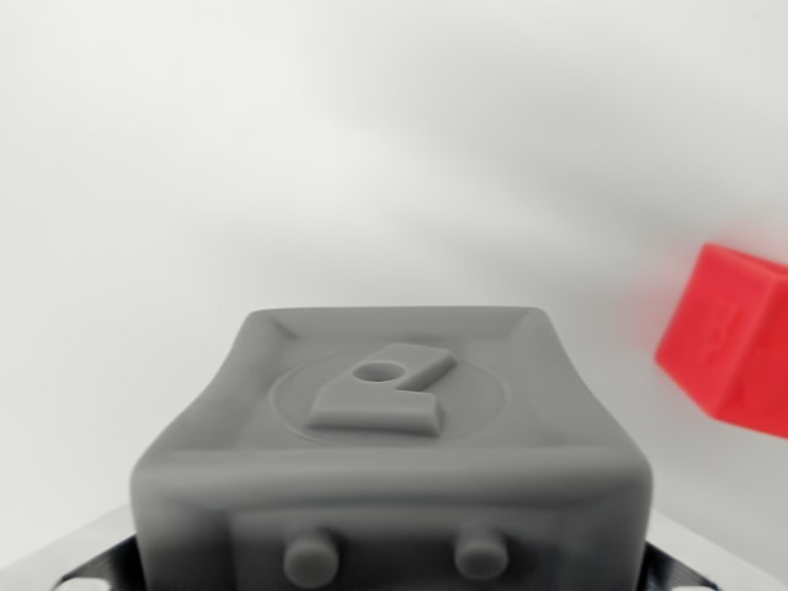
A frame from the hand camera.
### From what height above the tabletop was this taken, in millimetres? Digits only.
252

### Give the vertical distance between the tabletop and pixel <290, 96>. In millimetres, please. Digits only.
0

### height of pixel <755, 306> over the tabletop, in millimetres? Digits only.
48

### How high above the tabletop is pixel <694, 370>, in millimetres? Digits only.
31

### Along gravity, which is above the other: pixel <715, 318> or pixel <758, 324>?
pixel <758, 324>

